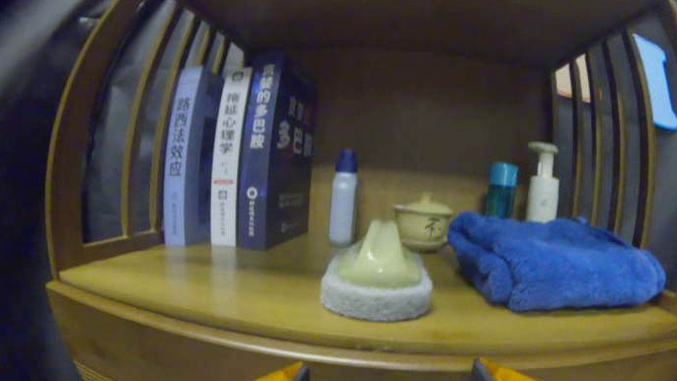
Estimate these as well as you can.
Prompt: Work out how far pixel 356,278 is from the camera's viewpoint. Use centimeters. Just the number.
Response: 18.6

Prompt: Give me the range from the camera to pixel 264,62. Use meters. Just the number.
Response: 0.370

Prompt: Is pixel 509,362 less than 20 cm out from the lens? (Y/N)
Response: Y

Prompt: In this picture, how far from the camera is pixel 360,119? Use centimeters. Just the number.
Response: 51.5

